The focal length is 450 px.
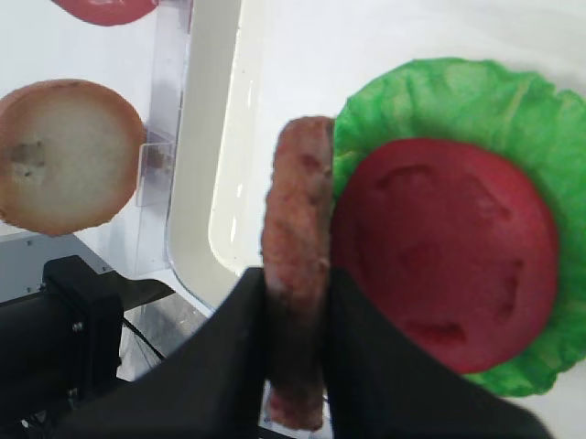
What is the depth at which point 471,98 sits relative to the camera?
14.6 centimetres

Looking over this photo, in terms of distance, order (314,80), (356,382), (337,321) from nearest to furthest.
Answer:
(356,382) → (337,321) → (314,80)

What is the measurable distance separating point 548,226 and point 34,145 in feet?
0.802

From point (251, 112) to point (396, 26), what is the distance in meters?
0.091

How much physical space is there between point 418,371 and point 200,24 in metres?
0.205

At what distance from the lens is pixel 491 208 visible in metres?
0.138

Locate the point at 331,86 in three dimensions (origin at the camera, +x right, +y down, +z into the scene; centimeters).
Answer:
(1.7, -5.5, 20.5)

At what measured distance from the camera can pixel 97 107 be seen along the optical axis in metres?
0.262

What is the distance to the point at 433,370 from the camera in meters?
0.071

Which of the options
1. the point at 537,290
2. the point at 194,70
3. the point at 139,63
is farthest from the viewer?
the point at 139,63

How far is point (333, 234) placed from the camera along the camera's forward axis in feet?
0.593

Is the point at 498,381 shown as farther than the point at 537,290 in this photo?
Yes

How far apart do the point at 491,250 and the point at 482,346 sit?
0.109 feet

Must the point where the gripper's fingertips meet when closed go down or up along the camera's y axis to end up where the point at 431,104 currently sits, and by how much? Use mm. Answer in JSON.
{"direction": "up", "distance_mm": 60}

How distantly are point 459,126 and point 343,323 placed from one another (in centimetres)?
9.1

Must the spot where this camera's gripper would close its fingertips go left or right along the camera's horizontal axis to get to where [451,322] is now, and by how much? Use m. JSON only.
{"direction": "right", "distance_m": 0.054}

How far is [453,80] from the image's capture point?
0.149 metres

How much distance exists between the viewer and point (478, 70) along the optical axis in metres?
0.143

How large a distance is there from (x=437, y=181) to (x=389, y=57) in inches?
2.56

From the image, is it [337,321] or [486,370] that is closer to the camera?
[337,321]

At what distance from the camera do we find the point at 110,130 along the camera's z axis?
0.273 meters

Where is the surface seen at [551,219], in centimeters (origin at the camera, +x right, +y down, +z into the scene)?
(7.6, 0.4, 13.3)

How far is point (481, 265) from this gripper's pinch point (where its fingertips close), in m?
0.064

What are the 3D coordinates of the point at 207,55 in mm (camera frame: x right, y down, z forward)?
(-46, -78, 234)

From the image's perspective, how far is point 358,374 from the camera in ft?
0.233

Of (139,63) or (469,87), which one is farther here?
(139,63)

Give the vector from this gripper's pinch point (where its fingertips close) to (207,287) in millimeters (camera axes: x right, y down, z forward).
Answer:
(-53, 25, 148)
